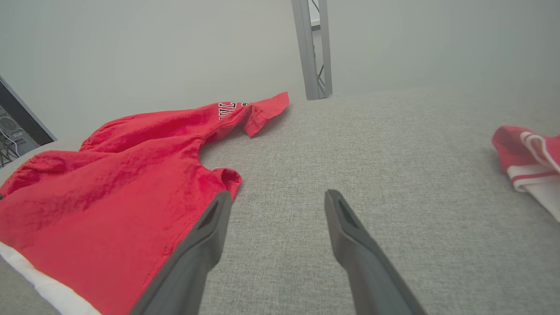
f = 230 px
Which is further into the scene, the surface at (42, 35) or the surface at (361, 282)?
the surface at (42, 35)

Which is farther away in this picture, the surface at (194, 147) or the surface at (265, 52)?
the surface at (265, 52)

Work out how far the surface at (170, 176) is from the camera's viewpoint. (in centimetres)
21 centimeters

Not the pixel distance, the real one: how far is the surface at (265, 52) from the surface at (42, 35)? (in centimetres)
60 centimeters

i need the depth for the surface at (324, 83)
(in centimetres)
59 centimeters

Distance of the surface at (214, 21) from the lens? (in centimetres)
53 centimeters

